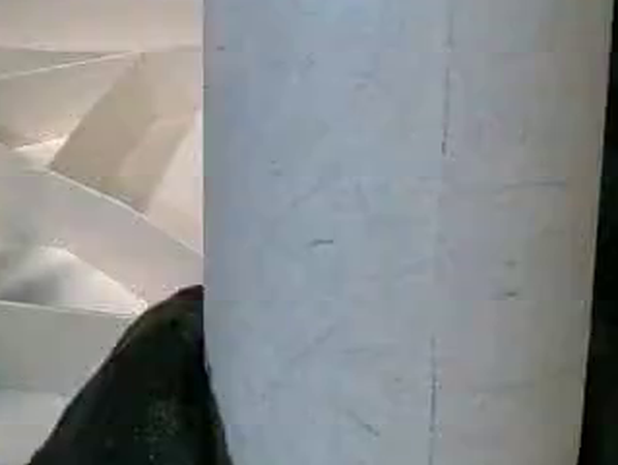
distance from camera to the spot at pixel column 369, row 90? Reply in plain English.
It's about 62 millimeters away.
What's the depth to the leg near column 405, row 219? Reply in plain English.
I'd estimate 63 millimeters.
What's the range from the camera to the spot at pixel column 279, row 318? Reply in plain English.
Depth: 68 millimeters.
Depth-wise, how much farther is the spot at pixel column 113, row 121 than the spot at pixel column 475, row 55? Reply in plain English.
by 235 millimeters
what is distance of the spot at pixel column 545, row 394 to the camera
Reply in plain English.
Close to 69 millimeters.
